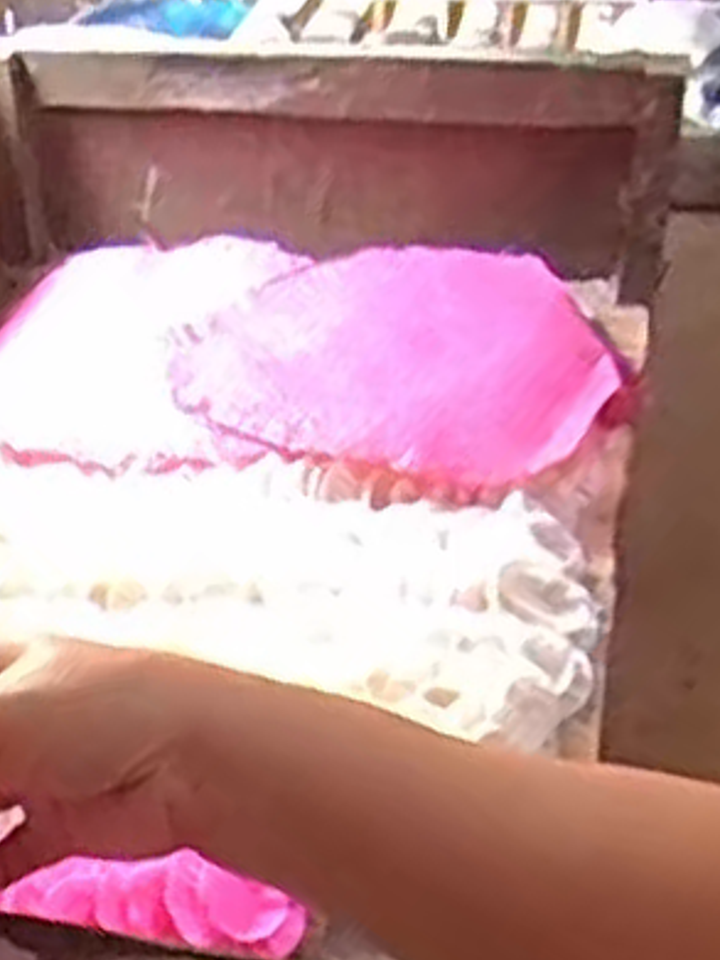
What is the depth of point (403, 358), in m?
1.128
